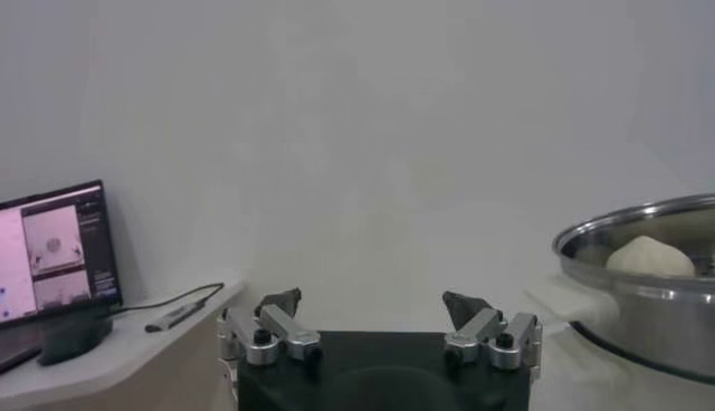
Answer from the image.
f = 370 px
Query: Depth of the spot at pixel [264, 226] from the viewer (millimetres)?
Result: Approx. 713 mm.
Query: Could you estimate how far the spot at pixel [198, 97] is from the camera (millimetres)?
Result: Approx. 710 mm.
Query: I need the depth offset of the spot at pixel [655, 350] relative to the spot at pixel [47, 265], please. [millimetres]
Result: Approx. -459 mm.
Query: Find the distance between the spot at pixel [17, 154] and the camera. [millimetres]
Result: Approx. 761 mm.
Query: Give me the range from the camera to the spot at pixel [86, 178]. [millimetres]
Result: Approx. 748 mm.
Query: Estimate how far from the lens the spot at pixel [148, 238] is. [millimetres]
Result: Approx. 741 mm.
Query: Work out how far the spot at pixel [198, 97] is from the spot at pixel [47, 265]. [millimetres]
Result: Approx. 451 mm.
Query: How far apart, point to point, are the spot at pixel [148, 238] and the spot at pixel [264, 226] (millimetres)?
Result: Approx. 248 mm.
